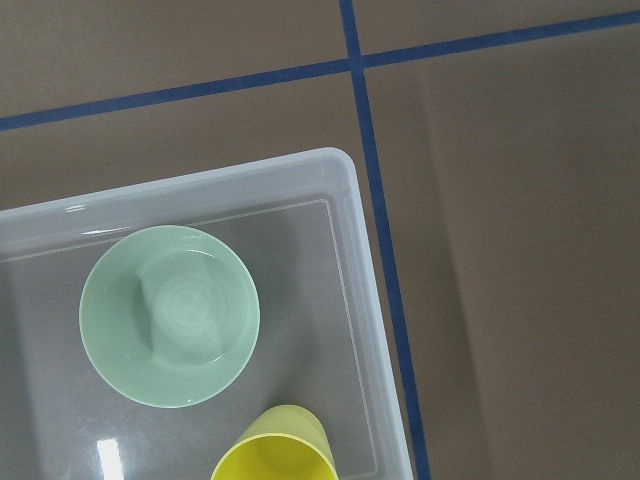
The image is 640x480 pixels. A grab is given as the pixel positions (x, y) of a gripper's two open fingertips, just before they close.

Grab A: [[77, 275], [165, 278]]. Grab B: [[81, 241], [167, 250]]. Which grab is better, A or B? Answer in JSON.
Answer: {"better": "A", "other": "slips"}

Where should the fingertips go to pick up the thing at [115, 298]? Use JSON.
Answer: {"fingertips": [[68, 296], [149, 309]]}

